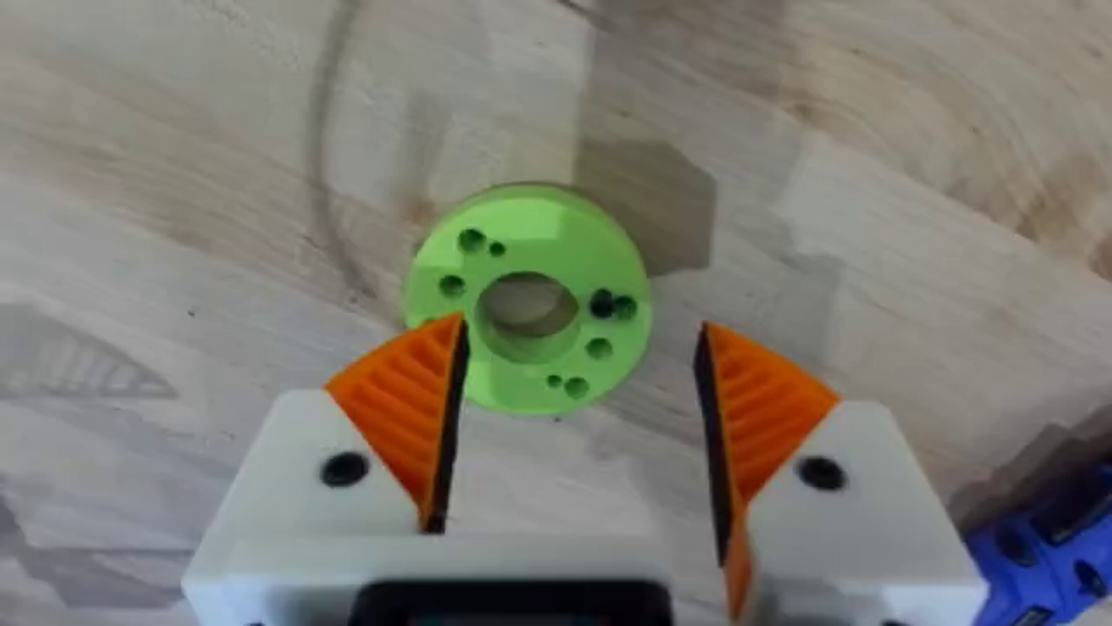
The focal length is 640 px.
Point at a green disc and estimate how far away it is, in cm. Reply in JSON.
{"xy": [527, 228], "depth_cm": 21.1}
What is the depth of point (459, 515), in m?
0.300
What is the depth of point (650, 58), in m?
0.204
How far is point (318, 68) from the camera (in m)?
0.208
